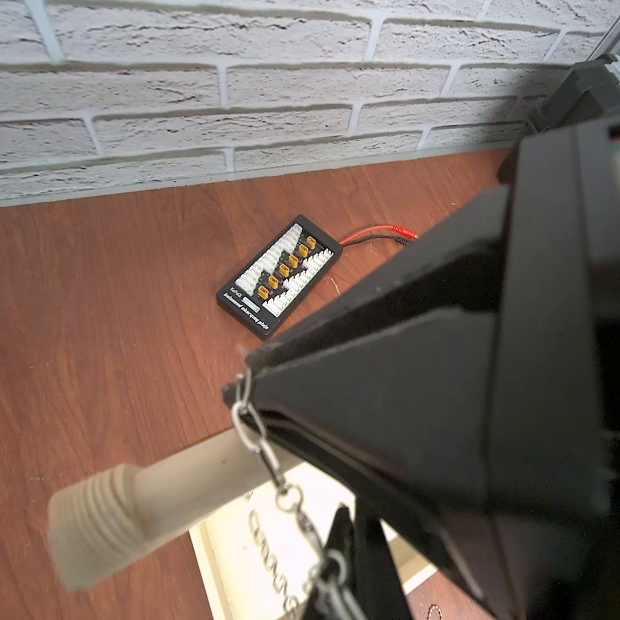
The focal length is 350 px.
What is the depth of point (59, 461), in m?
0.288
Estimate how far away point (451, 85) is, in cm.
50.7
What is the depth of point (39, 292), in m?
0.335
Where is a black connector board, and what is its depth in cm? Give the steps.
Location: (281, 274)
Edges: (238, 319), (320, 229)
Size in the image = √((320 - 238)² + (319 - 229)²) = 122 px
Real size ≈ 14.2 cm
Depth = focal length × real size / size in the image = 350 × 14.2 / 122 = 40.7 cm
